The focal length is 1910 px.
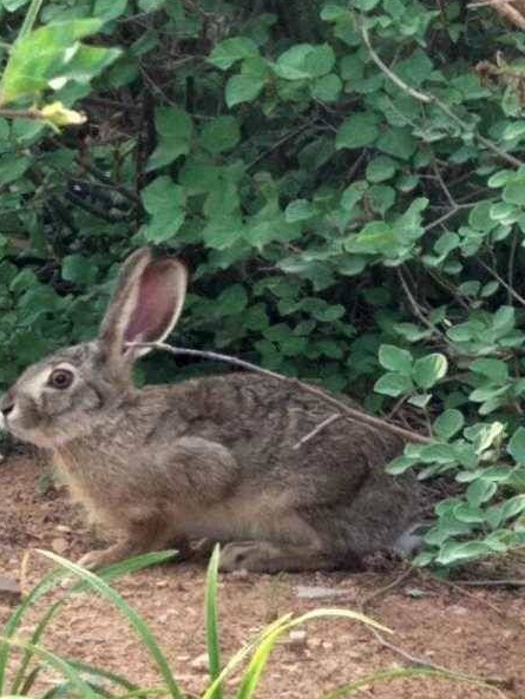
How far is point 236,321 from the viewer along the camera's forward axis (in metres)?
5.66

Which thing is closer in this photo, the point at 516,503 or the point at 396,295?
the point at 516,503

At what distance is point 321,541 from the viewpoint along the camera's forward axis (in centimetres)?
520

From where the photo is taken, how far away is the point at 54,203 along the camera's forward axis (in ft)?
20.0

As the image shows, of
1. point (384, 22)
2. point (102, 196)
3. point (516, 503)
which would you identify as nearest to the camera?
point (516, 503)

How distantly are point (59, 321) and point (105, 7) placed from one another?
1.26 m

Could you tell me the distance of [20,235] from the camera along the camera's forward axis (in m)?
6.10

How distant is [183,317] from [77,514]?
707 millimetres

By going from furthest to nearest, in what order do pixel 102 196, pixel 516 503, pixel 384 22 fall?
pixel 102 196 > pixel 384 22 > pixel 516 503

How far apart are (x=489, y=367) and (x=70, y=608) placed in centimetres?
115

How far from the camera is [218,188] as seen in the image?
17.5ft

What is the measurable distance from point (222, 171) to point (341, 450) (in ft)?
2.81

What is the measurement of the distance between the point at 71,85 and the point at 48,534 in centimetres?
127

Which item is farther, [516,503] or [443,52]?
[443,52]

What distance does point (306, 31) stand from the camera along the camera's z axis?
5.74 meters

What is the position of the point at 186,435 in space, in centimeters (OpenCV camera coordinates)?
(-21, 24, 534)

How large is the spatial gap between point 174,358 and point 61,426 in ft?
2.49

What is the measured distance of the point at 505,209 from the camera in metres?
4.46

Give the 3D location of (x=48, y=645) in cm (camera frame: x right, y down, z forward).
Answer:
(-46, 63, 407)

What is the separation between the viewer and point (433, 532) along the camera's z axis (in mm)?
4409

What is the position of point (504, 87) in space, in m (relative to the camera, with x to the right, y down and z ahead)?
(0.63, -0.68, 4.99)

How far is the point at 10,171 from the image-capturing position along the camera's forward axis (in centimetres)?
539

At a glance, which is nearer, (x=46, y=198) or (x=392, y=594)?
(x=392, y=594)
